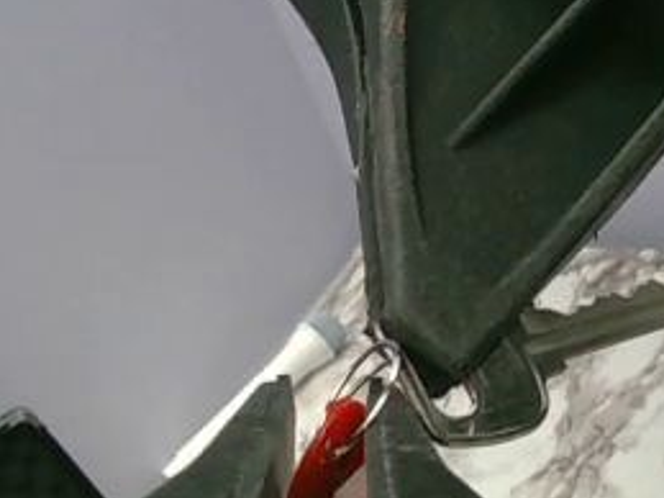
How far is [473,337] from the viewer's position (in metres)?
0.133

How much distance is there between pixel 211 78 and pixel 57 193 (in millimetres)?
219

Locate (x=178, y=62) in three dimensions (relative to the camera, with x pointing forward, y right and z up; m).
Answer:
(1.002, -0.151, 0.182)

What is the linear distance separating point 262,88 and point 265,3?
9.1 centimetres

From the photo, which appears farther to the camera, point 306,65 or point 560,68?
point 306,65

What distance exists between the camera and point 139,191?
96.8cm

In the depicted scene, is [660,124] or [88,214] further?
[88,214]

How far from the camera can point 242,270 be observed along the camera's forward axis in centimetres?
107.3

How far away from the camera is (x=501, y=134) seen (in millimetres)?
153

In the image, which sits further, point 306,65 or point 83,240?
point 306,65

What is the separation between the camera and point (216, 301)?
104.4 cm

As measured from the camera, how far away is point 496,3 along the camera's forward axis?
0.169 m

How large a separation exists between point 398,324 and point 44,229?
0.798 metres

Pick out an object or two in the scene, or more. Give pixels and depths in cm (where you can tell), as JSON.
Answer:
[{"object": "silvery key", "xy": [585, 329], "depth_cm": 14.8}, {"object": "red tag", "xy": [329, 483], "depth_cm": 13.4}, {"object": "small wire ring", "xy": [375, 368]}]

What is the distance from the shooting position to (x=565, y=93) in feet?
0.525

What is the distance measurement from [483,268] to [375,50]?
1.63 inches

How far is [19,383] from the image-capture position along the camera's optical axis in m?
0.873

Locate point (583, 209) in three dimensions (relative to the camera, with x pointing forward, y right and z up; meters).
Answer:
(0.147, 0.037, 0.006)
